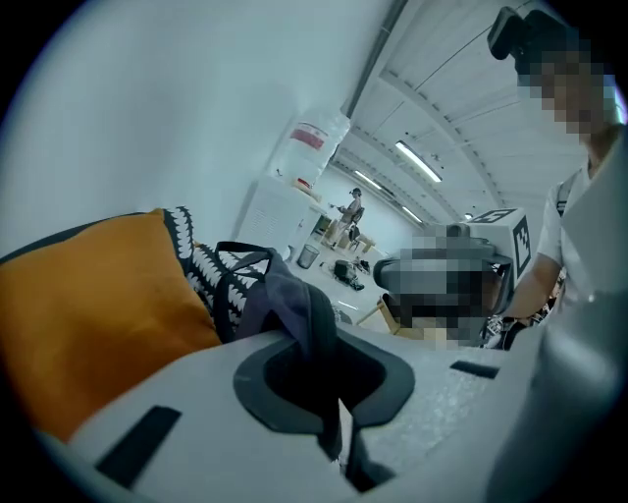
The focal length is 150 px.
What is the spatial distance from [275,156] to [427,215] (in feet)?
20.86

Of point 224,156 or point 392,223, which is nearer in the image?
point 224,156

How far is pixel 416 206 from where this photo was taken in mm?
4914

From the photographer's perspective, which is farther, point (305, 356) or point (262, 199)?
point (262, 199)

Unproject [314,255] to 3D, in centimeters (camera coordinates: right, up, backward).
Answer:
(-0.3, -5.5, -197.9)

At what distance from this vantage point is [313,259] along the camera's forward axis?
6.609 ft

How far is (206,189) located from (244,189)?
276 millimetres

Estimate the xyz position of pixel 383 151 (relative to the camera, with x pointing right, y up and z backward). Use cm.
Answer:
(167.0, 244.5, -303.1)

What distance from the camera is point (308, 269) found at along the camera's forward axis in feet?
7.07

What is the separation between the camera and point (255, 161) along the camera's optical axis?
617 mm

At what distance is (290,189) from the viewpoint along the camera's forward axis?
2.321 feet

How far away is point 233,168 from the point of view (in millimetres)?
492

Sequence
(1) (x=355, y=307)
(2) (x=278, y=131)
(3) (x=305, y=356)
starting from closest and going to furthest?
1. (3) (x=305, y=356)
2. (2) (x=278, y=131)
3. (1) (x=355, y=307)

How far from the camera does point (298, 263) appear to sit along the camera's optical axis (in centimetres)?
203.2

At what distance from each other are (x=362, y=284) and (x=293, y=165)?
2.48 metres

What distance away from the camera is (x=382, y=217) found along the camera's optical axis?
5.50 m

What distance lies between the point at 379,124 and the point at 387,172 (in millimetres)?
2142
